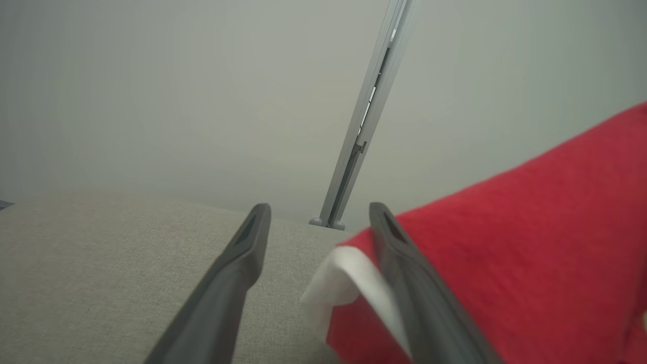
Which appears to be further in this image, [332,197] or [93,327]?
[332,197]

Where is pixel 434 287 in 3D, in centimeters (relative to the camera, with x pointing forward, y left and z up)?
(6.7, -3.0, -2.5)

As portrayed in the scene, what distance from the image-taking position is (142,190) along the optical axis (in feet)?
2.191

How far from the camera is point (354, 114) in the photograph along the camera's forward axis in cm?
65.0

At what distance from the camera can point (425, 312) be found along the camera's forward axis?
6.1cm

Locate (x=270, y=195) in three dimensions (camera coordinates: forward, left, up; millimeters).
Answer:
(714, 150, -5)

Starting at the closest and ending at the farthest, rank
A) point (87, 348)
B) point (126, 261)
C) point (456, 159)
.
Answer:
1. point (87, 348)
2. point (126, 261)
3. point (456, 159)

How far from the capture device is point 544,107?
683 mm

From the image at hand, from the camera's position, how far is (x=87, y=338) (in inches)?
7.05

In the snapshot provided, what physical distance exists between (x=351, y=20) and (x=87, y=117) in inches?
26.43

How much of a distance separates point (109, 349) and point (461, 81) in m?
0.814

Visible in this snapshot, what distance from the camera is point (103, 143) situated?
610 millimetres

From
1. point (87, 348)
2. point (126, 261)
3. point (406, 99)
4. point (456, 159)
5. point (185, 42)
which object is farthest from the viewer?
point (456, 159)

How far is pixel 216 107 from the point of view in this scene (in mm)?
606

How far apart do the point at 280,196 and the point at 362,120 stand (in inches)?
12.25

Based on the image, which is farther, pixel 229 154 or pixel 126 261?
pixel 229 154

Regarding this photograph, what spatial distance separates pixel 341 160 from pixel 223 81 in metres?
0.354

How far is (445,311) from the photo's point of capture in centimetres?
6.0

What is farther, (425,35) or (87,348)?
(425,35)

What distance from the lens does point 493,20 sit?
591 mm

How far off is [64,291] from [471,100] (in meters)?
0.849

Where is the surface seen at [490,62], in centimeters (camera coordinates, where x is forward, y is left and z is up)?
(62.9, -43.5, 34.1)

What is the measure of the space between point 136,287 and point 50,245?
0.387ft
